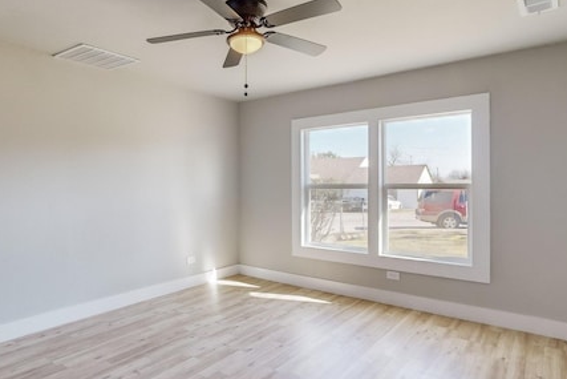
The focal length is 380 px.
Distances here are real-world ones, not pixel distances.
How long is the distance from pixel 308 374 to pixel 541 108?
3.10m

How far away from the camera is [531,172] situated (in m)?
3.76

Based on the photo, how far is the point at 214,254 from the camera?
5375 millimetres

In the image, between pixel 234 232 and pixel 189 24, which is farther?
pixel 234 232

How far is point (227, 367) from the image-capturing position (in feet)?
9.45

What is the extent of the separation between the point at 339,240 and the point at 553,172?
231 centimetres

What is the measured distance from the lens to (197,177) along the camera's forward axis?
5.10 metres

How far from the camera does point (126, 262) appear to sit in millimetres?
4197

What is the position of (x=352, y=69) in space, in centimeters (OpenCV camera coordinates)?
(73, -131, 428)

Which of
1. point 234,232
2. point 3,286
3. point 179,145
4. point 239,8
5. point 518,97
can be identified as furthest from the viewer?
point 234,232

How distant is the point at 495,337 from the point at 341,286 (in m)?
1.69

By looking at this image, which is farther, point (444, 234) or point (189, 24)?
point (444, 234)

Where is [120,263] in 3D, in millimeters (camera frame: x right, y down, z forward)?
(-1826, 826, 4129)

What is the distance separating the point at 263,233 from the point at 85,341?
9.24 ft

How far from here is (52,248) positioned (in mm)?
3531

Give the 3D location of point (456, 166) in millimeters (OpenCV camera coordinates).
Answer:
(1779, -239, 4217)

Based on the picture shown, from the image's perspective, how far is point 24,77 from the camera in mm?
3311

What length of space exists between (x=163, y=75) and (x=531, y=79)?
12.1ft

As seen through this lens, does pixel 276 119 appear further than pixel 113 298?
Yes

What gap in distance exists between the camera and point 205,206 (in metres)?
5.22

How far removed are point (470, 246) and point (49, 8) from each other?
428 centimetres

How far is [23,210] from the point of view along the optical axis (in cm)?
331

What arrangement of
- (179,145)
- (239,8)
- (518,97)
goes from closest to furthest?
(239,8)
(518,97)
(179,145)
